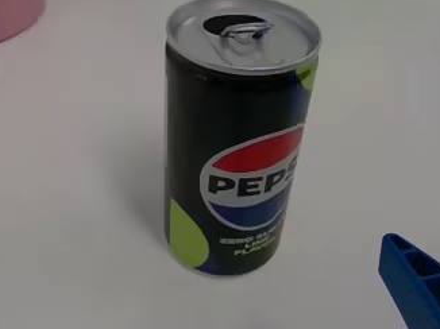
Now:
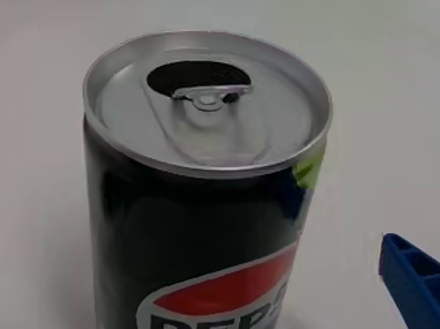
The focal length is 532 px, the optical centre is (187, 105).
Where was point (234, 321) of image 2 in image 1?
[262, 178]
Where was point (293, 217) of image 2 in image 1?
[298, 106]
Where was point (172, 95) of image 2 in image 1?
[220, 33]
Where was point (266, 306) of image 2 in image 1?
[283, 171]
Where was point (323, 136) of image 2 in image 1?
[315, 53]
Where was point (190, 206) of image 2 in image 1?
[237, 94]
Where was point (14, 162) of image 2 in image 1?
[81, 110]
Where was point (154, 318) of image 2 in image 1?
[211, 178]
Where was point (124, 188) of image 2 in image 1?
[196, 86]
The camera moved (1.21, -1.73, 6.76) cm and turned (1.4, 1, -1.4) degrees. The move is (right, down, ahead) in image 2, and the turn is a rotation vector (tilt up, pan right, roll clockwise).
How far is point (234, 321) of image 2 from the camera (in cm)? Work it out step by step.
Match in image 1: (262, 178)
Lens distortion: small
With the camera's turn undone = (262, 178) rotated by (-1.4, -1, 1.4) degrees = (251, 193)
Parallax in y = 193 - 321 = -128 px
Pixels from centre = 193 - 105 = 88 px
Depth = (focal length * move down - pixels from centre * move ahead) / parallax = (532 * (-1.73) - 88 * 6.76) / (-128) = (-920.36 - 594.88) / (-128) = -1515.24 / (-128) = 11.8 cm
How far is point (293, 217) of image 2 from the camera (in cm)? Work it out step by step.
Match in image 1: (298, 106)
Lens distortion: small
With the camera's turn undone = (298, 106) rotated by (-1.4, -1, 1.4) degrees = (288, 122)
Parallax in y = 122 - 217 = -95 px
Pixels from centre = 122 - 105 = 17 px
Depth = (focal length * move down - pixels from centre * move ahead) / parallax = (532 * (-1.73) - 17 * 6.76) / (-95) = (-920.36 - 114.92) / (-95) = -1035.28 / (-95) = 10.9 cm
